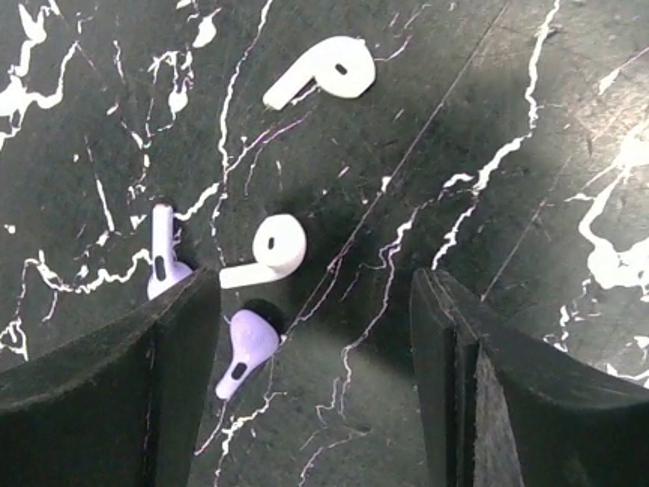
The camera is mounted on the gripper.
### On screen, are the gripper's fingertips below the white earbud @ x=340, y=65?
yes

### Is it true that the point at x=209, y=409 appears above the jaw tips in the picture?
no

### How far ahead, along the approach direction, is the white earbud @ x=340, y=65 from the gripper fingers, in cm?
5.0

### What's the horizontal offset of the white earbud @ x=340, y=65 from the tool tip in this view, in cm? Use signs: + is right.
+0.7

